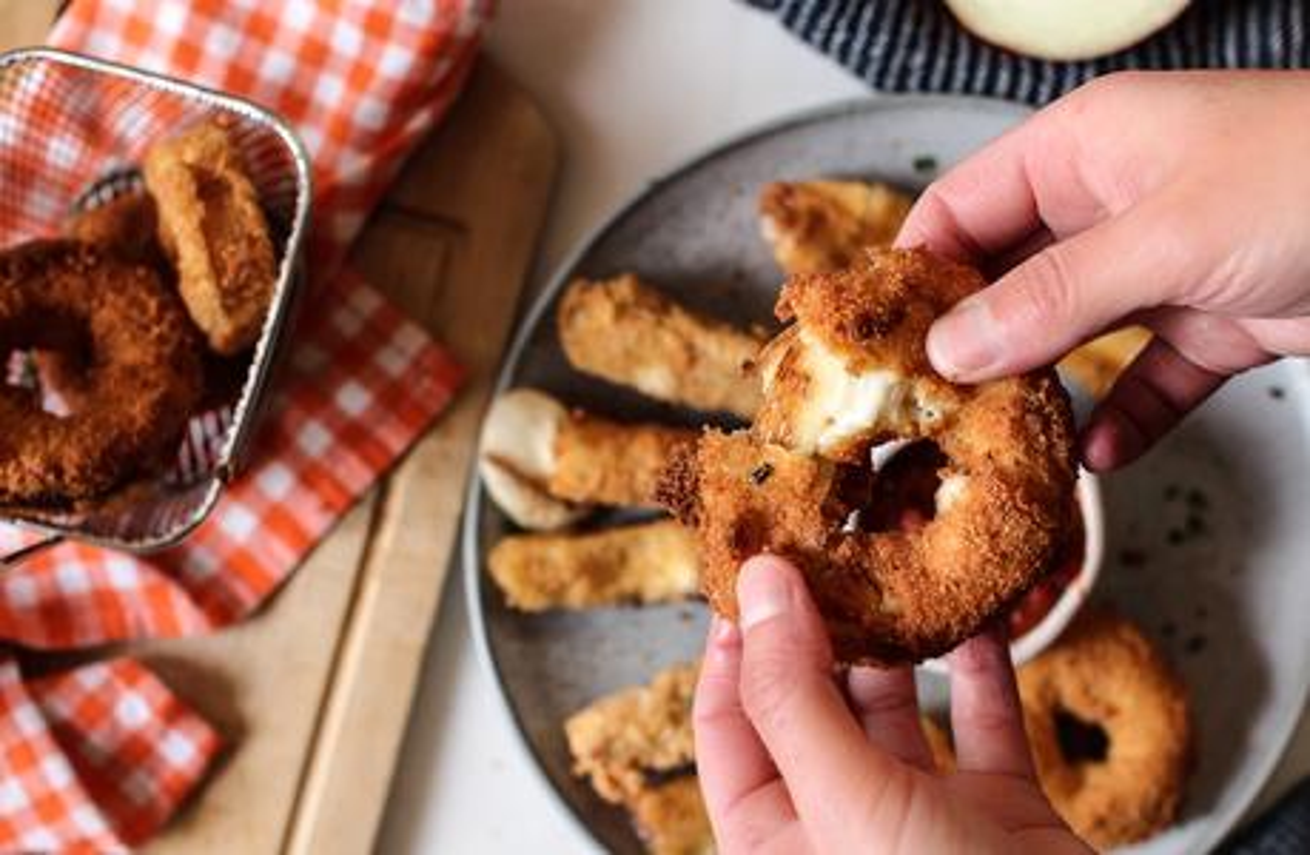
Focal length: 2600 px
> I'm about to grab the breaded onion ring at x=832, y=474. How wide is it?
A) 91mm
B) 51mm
A)
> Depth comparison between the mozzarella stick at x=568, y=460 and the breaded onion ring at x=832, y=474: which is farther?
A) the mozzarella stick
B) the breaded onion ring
A)
